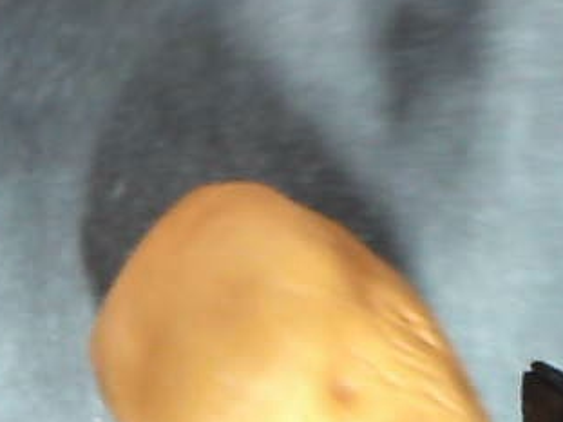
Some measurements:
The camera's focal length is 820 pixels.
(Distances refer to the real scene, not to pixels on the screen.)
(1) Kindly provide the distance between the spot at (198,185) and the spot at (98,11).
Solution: ~4.1 cm.
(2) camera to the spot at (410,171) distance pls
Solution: ~19.6 cm.
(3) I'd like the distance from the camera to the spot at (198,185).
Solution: ~17.5 cm.
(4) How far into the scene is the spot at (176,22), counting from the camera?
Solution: ~16.9 cm.
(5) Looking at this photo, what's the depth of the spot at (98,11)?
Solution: ~16.2 cm.
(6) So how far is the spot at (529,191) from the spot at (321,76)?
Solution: ~6.5 cm.
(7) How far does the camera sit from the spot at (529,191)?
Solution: ~21.1 cm.
